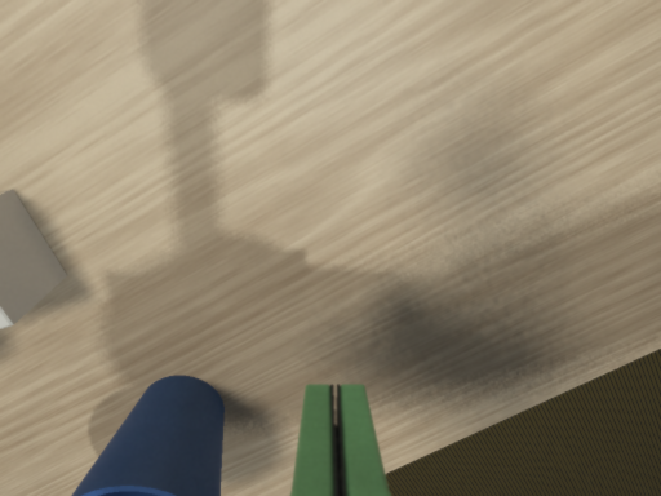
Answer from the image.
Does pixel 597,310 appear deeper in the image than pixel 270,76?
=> Yes.
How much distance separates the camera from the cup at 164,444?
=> Around 20.1 centimetres.
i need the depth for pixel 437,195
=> Around 22.1 centimetres.
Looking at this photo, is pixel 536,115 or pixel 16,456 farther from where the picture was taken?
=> Pixel 16,456.
